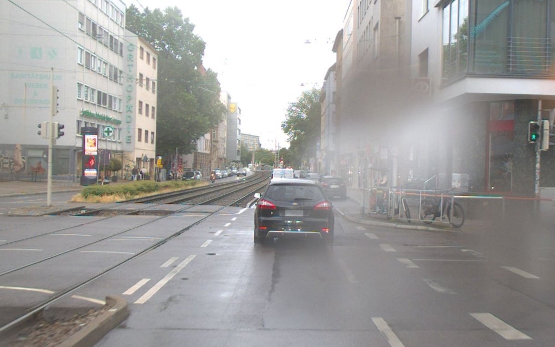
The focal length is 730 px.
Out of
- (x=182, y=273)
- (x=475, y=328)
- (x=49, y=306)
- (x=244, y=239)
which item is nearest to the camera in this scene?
(x=475, y=328)

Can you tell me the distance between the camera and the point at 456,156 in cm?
2823

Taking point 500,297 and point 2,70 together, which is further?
point 2,70

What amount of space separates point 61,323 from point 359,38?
61889mm

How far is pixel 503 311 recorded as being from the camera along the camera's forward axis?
861cm

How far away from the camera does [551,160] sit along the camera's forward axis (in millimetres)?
22789

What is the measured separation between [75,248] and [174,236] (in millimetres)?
3651

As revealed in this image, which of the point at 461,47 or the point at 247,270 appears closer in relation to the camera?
the point at 247,270

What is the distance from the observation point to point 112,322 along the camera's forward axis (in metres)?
7.36

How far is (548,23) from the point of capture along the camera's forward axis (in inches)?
867

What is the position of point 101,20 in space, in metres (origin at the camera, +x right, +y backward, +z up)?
(-18.34, -77.19, 15.19)

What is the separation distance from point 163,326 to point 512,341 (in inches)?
139

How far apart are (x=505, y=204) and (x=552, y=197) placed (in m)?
1.50

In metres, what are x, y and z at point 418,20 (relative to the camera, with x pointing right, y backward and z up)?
(6.83, -35.05, 7.05)

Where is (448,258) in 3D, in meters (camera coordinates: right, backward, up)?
(3.36, -14.22, -1.59)

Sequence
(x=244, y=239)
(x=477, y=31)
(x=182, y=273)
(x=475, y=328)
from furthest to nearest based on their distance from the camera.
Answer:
(x=477, y=31) → (x=244, y=239) → (x=182, y=273) → (x=475, y=328)

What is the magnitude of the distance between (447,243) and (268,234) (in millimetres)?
5192

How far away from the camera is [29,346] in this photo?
7.44 meters

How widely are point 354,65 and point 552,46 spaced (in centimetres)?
4933

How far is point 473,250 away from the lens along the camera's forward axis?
52.5 ft

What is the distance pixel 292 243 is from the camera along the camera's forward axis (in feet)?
50.2

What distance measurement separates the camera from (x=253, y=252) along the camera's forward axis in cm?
1471

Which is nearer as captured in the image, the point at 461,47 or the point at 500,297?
the point at 500,297
